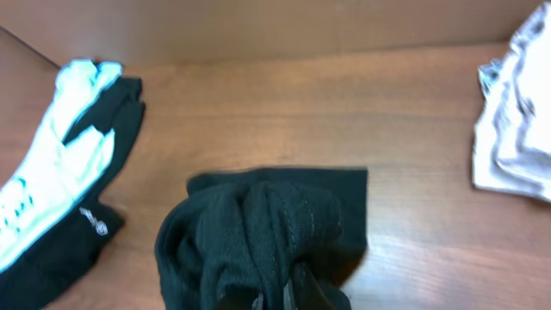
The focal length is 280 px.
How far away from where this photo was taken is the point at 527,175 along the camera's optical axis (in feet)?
1.114

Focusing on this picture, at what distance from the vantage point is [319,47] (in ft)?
1.921

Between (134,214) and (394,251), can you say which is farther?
(134,214)

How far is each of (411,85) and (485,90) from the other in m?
0.111

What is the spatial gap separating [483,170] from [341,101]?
9.82 inches

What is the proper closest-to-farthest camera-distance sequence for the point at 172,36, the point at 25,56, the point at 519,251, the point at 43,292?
the point at 519,251, the point at 43,292, the point at 172,36, the point at 25,56

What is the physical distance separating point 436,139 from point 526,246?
179mm

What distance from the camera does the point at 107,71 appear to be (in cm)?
75.7

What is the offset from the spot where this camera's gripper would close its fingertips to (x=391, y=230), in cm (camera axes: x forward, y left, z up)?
(29.9, -16.8, -7.4)

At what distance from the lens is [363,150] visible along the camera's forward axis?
466 mm

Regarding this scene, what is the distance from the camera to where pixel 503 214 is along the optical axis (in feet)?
1.206

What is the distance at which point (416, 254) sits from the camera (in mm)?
371

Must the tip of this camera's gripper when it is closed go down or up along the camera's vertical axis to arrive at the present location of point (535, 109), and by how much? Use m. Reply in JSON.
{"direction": "up", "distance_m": 0.087}

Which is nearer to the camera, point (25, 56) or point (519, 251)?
point (519, 251)

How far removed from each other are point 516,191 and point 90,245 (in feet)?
2.205

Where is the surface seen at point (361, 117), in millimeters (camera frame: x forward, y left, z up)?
(499, -158, 65)

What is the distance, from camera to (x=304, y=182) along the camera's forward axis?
0.462 metres

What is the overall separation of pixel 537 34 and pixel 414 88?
168 mm

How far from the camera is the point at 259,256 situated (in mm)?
80

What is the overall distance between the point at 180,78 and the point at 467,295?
26.85 inches

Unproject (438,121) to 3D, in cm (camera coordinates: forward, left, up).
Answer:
(45.6, -27.3, 5.2)

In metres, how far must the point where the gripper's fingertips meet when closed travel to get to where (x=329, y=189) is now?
0.362

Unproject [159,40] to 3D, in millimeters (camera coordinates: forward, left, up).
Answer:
(648, 264, 263)

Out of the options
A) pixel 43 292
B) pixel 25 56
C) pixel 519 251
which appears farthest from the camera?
pixel 25 56

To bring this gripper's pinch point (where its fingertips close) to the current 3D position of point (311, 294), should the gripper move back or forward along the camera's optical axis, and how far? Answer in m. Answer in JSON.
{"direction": "back", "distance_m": 0.036}

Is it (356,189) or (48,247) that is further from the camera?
(48,247)

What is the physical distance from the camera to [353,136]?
0.484m
